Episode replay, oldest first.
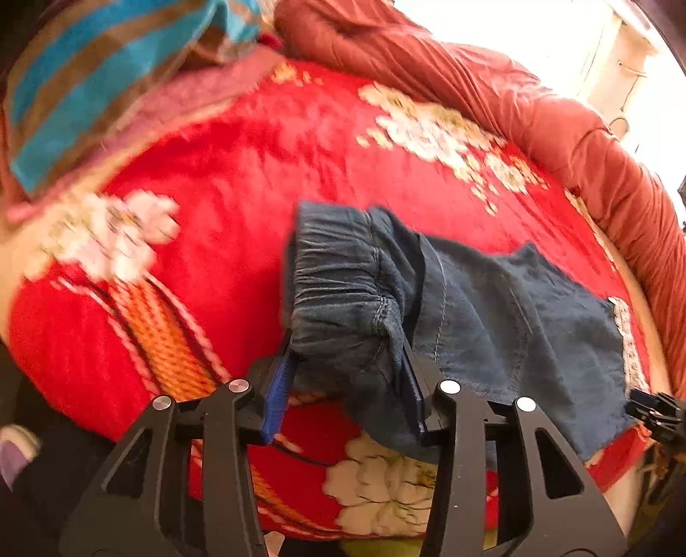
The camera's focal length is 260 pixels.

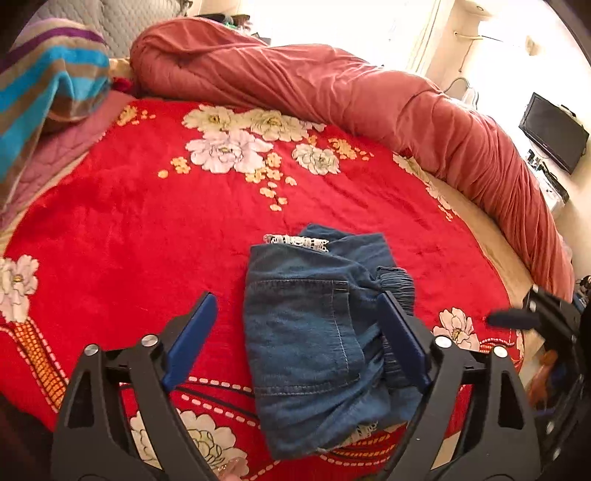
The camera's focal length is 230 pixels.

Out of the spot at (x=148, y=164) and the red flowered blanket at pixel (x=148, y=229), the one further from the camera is the spot at (x=148, y=164).
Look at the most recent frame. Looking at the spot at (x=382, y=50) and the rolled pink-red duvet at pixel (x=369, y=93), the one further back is the spot at (x=382, y=50).
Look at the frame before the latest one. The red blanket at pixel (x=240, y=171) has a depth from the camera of 221 millimeters.
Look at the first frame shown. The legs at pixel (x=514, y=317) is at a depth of 162 millimeters.
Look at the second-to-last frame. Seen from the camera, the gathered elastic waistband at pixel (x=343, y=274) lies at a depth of 115 millimeters.
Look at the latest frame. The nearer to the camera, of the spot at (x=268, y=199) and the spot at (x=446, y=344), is the spot at (x=446, y=344).
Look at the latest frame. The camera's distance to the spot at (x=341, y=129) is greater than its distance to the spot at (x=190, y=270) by 378 millimeters.
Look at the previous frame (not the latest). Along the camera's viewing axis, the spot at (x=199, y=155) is 223 millimeters out.
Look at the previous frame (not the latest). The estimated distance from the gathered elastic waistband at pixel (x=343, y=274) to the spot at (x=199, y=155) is 220 millimeters.
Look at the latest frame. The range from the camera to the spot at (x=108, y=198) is 235 millimeters.
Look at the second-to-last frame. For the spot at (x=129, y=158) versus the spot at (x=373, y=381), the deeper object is the spot at (x=129, y=158).
